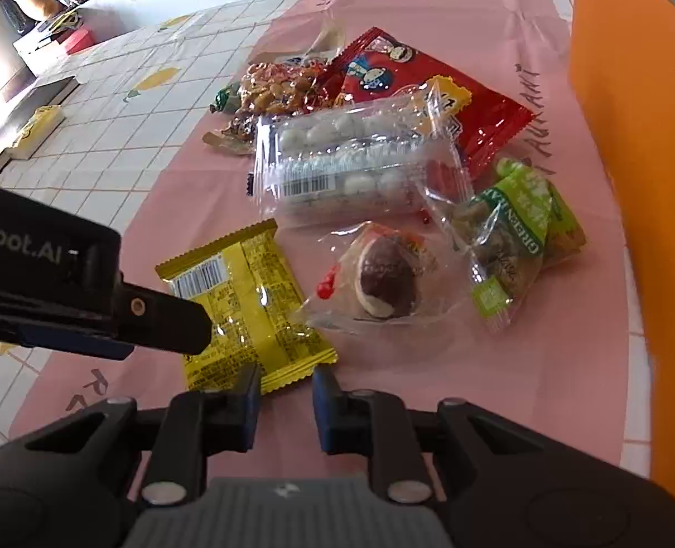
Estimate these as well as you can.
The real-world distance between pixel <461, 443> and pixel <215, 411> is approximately 0.053 m.
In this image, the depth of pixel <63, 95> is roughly 0.427 m.
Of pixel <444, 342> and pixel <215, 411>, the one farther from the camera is pixel <444, 342>.
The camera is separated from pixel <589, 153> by 0.212 m.
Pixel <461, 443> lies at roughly 0.073 m from the camera.
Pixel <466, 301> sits 0.179 m from the camera.
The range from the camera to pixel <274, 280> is 0.191 m.
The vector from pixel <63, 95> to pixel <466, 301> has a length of 0.542 m.
